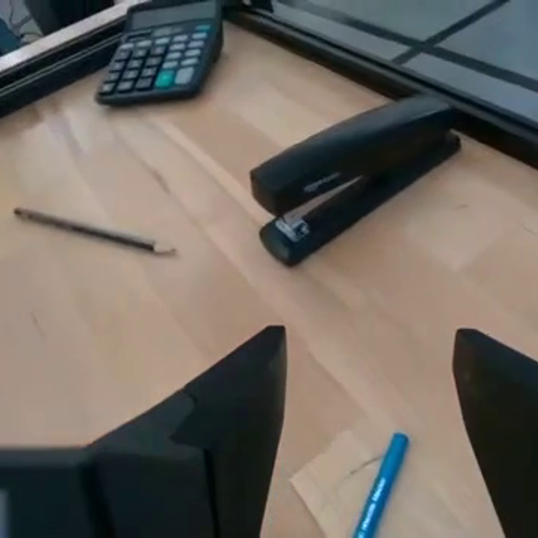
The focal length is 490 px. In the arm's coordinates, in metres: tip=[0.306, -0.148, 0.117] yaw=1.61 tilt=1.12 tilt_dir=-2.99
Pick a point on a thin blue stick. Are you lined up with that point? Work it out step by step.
Thin blue stick: at (372, 510)
Where the gripper would land if lowered vertically: (422, 514)
Offset right in the picture ≈ -0.021 m
Offset up in the picture ≈ 0.003 m
Picture right, in the arm's axes = (cos(yaw), sin(yaw)) = (cos(1.61), sin(1.61)) = (-0.039, 0.999)
Picture up, in the arm's axes = (-sin(yaw), cos(yaw)) = (-0.999, -0.039)
Move = offset right × picture right + offset up × picture up = -0.021 × (-0.039, 0.999) + 0.003 × (-0.999, -0.039) = (-0.002, -0.021) m
New position = tip + move = (0.306, -0.148) + (-0.002, -0.021) = (0.304, -0.169) m
Distance to move = √((-0.002)² + (-0.021)²) = 0.021 m
Lined up (within 0.02 m)? 0.021 ≥ 0.02, so no
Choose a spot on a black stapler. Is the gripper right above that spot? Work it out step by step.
Black stapler: at (323, 184)
Where the gripper would land if lowered vertically: (422, 514)
Offset right in the picture ≈ -0.034 m
Offset up in the picture ≈ 0.166 m
Picture right, in the arm's axes = (cos(yaw), sin(yaw)) = (cos(1.61), sin(1.61)) = (-0.039, 0.999)
Picture up, in the arm's axes = (-sin(yaw), cos(yaw)) = (-0.999, -0.039)
Move = offset right × picture right + offset up × picture up = -0.034 × (-0.039, 0.999) + 0.166 × (-0.999, -0.039) = (-0.165, -0.040) m
New position = tip + move = (0.306, -0.148) + (-0.165, -0.040) = (0.141, -0.188) m
Distance to move = √((-0.165)² + (-0.040)²) = 0.170 m
Lined up (within 0.02 m)? 0.170 ≥ 0.02, so no
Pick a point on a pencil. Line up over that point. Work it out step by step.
Pencil: at (30, 215)
Where the gripper would land if lowered vertically: (422, 514)
Offset right in the picture ≈ -0.287 m
Offset up in the picture ≈ 0.234 m
Picture right, in the arm's axes = (cos(yaw), sin(yaw)) = (cos(1.61), sin(1.61)) = (-0.039, 0.999)
Picture up, in the arm's axes = (-sin(yaw), cos(yaw)) = (-0.999, -0.039)
Move = offset right × picture right + offset up × picture up = -0.287 × (-0.039, 0.999) + 0.234 × (-0.999, -0.039) = (-0.223, -0.296) m
New position = tip + move = (0.306, -0.148) + (-0.223, -0.296) = (0.083, -0.444) m
Distance to move = √((-0.223)² + (-0.296)²) = 0.371 m
Lined up already (within 0.02 m)? 0.371 ≥ 0.02, so no
